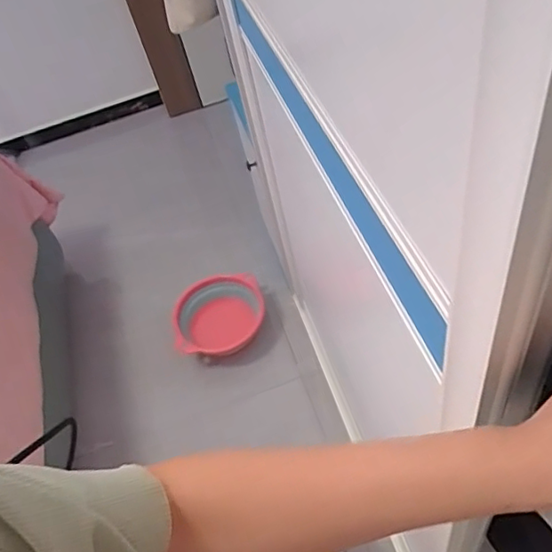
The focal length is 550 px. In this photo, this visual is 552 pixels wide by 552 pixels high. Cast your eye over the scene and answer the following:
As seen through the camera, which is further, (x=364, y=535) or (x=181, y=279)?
(x=181, y=279)

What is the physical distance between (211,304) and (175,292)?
490mm

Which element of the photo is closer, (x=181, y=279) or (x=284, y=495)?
(x=284, y=495)

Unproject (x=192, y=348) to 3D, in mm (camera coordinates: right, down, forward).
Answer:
(-240, 203, 1576)

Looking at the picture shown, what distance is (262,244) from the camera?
2.166 m

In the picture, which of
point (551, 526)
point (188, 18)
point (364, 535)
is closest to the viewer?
point (364, 535)

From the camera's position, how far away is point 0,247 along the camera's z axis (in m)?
1.544

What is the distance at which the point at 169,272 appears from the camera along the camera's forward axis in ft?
7.068

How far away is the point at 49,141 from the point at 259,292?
1.581 metres

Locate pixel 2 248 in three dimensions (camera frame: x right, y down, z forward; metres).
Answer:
(-0.790, -0.080, 1.550)

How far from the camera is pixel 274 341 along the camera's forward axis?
167.0 centimetres

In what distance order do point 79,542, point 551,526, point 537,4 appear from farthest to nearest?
point 551,526, point 79,542, point 537,4

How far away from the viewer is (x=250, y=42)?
976 mm

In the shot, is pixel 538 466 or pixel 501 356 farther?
pixel 501 356

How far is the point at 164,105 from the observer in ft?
8.445

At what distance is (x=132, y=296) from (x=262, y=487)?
1896 millimetres

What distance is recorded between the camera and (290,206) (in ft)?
4.665

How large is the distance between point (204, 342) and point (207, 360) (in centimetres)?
10.7

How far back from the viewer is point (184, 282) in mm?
2167

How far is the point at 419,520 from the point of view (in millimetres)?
309

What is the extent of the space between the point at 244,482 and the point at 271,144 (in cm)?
103.0

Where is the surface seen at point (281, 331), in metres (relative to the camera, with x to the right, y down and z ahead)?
(0.014, 0.165, 1.684)

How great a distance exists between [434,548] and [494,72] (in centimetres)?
110.9
